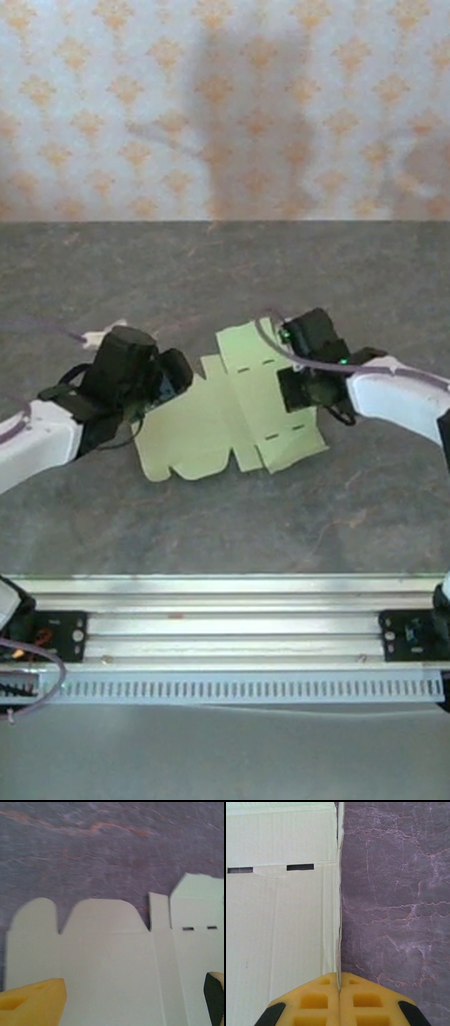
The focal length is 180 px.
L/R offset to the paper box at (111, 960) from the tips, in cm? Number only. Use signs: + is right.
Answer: -2.5
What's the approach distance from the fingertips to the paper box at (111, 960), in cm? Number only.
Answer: 8.4
